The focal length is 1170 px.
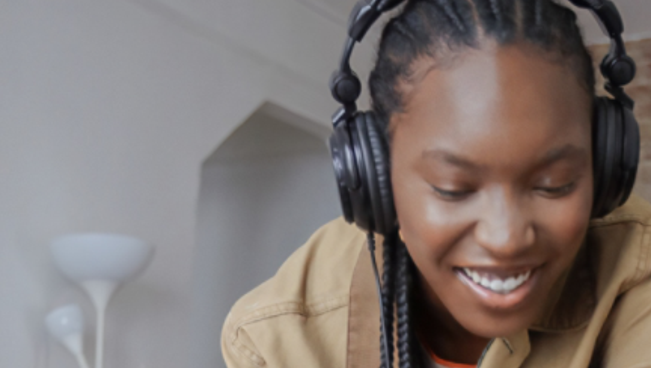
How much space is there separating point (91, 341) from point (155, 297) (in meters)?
0.31

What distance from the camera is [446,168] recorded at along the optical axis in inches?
42.5

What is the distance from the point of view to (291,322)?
1.37m

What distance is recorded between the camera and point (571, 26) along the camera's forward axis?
1160 mm

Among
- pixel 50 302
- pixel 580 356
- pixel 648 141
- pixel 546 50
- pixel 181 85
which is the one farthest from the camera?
pixel 648 141

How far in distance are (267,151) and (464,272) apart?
3.86m

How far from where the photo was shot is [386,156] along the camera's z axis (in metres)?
1.18

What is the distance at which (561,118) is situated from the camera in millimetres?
1075

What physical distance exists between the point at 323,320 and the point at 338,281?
0.16 feet

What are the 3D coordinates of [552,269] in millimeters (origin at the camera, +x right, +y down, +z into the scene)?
(217, 81, 1115)

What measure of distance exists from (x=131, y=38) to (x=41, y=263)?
78 cm

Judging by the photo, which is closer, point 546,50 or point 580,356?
point 546,50

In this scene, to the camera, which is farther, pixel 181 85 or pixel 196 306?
pixel 196 306

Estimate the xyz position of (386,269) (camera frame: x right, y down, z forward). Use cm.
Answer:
(7, 10, 131)

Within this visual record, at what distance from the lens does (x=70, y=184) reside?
3282 millimetres

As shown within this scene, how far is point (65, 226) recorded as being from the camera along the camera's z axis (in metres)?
3.26

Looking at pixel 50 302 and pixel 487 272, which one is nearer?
pixel 487 272

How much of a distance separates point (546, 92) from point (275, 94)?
3.13 m

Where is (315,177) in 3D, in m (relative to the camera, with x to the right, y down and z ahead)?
(-0.04, -0.03, 4.88)

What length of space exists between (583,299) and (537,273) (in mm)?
220

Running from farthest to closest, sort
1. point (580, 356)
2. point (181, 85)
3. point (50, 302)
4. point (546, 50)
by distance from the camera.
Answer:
point (181, 85)
point (50, 302)
point (580, 356)
point (546, 50)

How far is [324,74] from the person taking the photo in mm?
4457

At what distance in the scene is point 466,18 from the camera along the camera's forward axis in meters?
1.12
